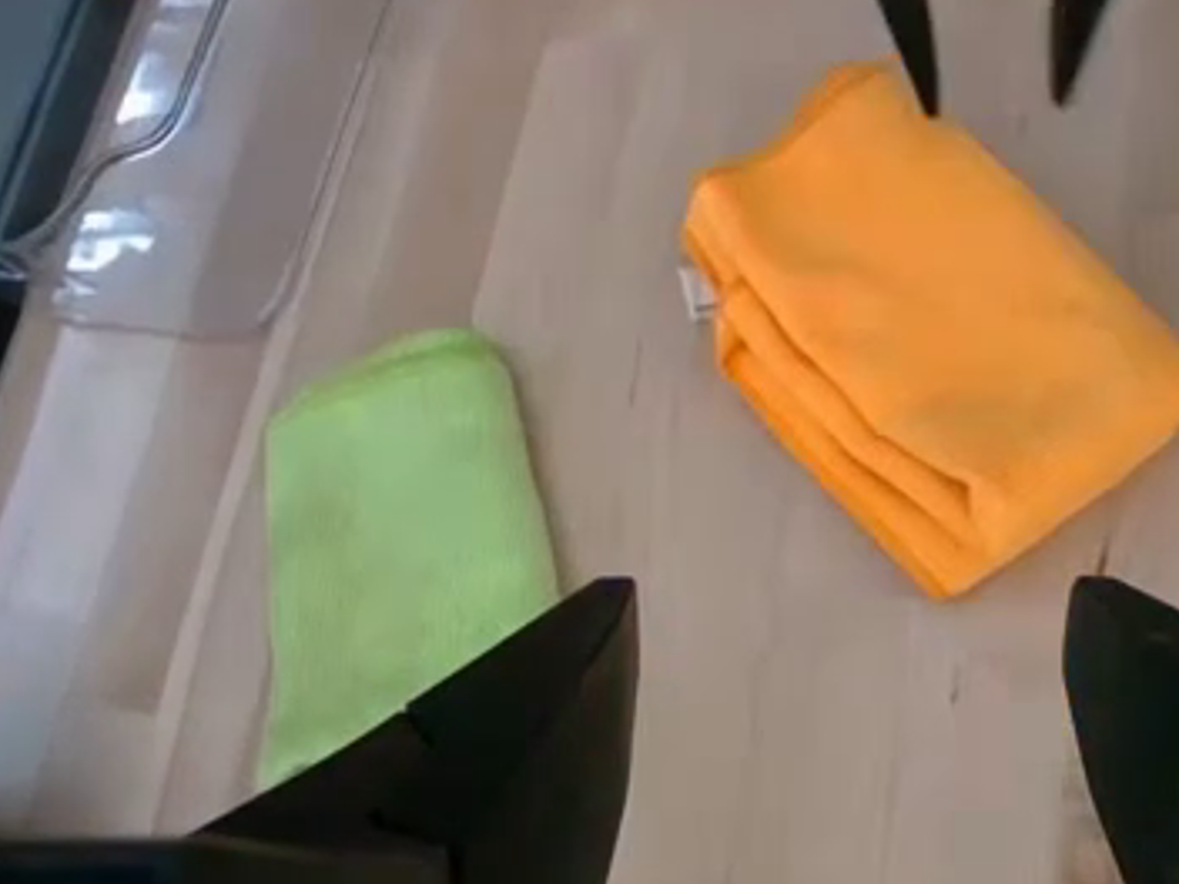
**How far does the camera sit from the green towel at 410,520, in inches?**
Roughly 15.0 inches.

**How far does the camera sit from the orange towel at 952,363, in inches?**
Roughly 13.0 inches.

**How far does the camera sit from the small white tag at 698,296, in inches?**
Roughly 15.3 inches.

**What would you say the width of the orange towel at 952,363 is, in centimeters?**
It measures about 10.9 centimeters.

